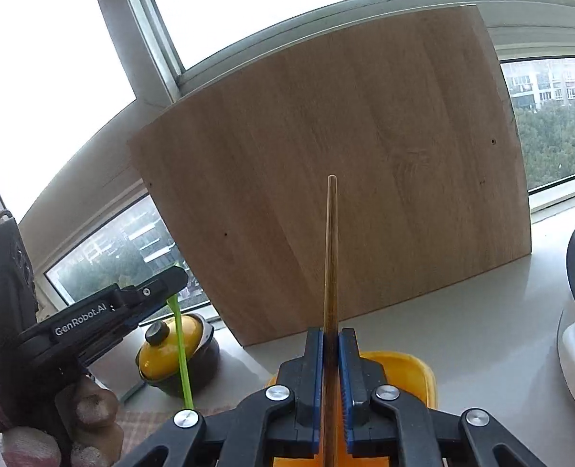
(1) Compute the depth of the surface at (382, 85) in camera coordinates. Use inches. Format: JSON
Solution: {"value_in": 12.8}
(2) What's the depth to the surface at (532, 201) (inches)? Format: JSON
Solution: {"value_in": 17.5}
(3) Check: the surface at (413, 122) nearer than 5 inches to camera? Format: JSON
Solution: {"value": false}
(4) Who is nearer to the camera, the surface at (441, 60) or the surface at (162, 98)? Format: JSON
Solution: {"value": "surface at (441, 60)"}
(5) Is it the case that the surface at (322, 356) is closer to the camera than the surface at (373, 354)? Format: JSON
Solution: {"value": true}
